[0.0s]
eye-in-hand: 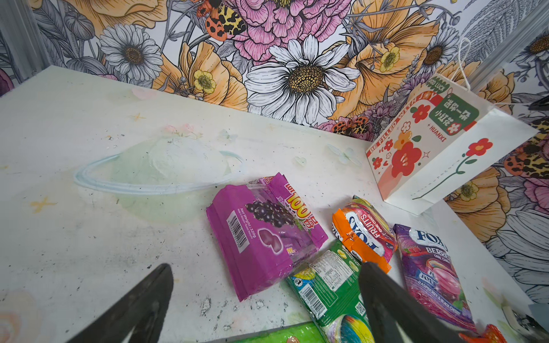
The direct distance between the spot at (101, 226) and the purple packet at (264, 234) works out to 22 cm.
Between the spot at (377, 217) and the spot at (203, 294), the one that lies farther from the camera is the spot at (377, 217).
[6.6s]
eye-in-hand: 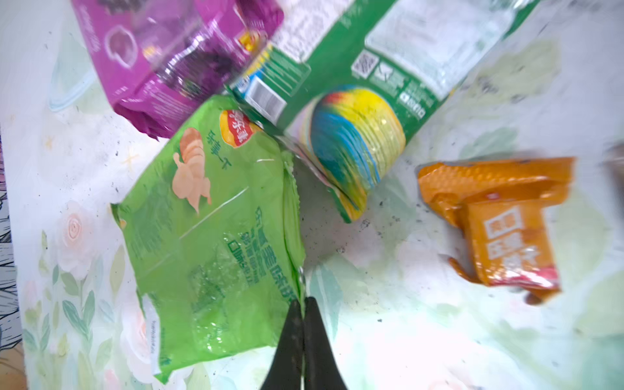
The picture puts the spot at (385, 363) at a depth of 15 cm.
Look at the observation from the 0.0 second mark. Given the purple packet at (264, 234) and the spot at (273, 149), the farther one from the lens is the spot at (273, 149).
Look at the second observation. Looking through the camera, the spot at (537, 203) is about 11 cm away.
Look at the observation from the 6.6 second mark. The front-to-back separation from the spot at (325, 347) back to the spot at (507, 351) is 6 cm.
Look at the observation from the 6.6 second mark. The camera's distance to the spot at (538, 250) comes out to 11 cm.
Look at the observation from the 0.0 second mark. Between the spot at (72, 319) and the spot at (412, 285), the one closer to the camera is the spot at (72, 319).
